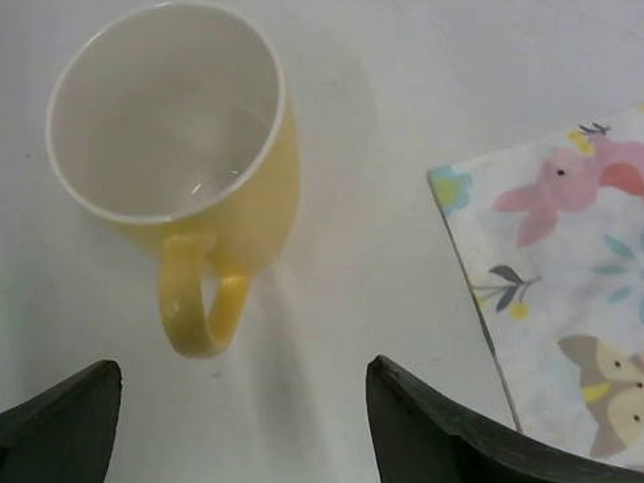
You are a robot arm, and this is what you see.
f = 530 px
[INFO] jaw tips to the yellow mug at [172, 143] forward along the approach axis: 4.6 inches
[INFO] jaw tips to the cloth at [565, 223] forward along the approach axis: 3.6 inches
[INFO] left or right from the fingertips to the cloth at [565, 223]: Right
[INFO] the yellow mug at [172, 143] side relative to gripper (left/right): Left
